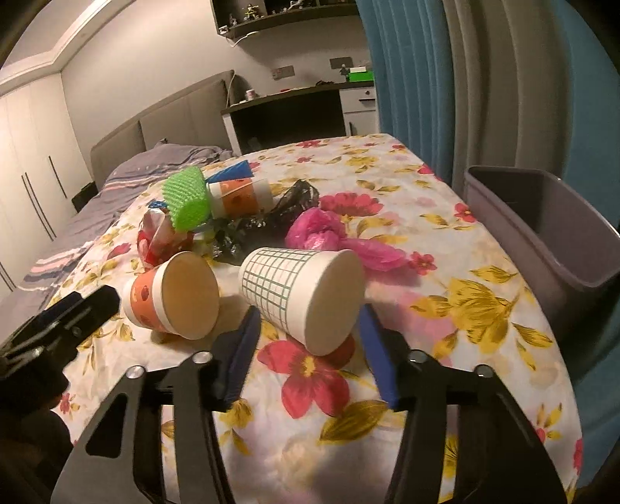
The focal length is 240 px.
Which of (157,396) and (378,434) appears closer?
(157,396)

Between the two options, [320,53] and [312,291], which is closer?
[312,291]

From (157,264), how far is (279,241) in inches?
6.55

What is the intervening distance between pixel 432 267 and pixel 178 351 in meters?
0.240

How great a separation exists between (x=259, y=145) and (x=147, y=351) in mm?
1693

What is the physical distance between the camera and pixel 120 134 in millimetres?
1501

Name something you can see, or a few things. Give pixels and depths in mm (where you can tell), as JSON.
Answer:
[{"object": "checked cup", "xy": [302, 287], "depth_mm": 130}, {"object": "grey bin", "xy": [543, 233]}]

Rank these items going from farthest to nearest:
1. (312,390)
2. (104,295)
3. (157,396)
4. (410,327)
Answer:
(410,327) → (312,390) → (104,295) → (157,396)

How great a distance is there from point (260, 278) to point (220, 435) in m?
0.115

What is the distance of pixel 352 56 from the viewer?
1.351 meters

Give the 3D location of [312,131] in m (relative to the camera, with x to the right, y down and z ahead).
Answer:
(0.028, -0.804, 1.431)

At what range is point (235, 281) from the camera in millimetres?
233

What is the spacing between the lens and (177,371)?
6.6 cm

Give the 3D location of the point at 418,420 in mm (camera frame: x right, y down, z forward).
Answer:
(29, 44, 47)

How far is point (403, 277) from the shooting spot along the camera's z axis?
0.197m

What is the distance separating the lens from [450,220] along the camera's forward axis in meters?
0.244

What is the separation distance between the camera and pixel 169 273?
6.18 inches

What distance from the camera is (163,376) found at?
0.223 feet
